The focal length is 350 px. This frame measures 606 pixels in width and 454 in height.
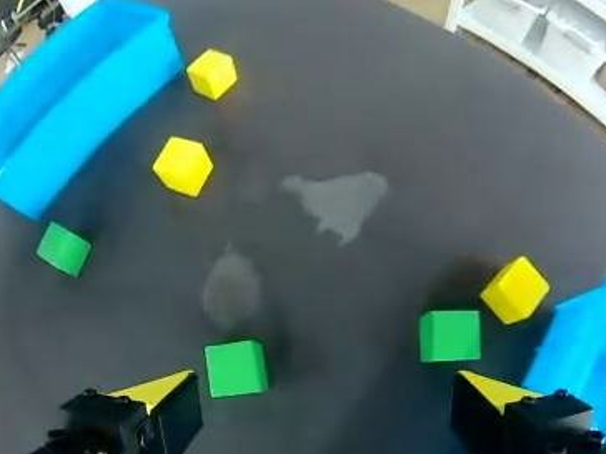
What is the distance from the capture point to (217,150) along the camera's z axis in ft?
0.912

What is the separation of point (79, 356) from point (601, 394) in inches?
15.57

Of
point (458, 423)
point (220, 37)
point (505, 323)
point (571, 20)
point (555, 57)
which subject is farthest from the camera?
point (555, 57)

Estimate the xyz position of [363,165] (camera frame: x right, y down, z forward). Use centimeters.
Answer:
(4.5, -4.6, 25.8)

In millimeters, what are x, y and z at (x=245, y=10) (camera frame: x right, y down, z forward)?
(-75, -261, 364)

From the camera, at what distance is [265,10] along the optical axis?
358 millimetres

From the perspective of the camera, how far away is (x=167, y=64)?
0.301m

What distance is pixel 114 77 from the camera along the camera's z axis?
0.259 metres

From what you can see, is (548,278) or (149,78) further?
(149,78)

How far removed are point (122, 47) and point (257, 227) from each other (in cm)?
20.3

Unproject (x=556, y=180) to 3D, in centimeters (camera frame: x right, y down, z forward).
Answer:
(21.0, -4.4, 23.8)

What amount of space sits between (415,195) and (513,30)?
137.3cm

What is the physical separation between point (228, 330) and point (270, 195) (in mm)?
99

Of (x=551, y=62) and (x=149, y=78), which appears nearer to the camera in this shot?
(x=149, y=78)

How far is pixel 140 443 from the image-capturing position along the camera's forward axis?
63 mm

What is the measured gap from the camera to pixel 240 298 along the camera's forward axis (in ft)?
0.747

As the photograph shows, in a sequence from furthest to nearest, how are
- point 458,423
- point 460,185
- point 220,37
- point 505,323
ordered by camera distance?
point 220,37 > point 460,185 > point 505,323 > point 458,423

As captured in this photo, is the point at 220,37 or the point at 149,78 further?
the point at 220,37

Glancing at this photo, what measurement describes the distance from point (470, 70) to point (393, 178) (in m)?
0.157

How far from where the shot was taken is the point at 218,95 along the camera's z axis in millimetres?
301

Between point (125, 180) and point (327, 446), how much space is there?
0.260 m

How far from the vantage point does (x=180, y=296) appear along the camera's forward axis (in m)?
0.233

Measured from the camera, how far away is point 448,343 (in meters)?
0.174
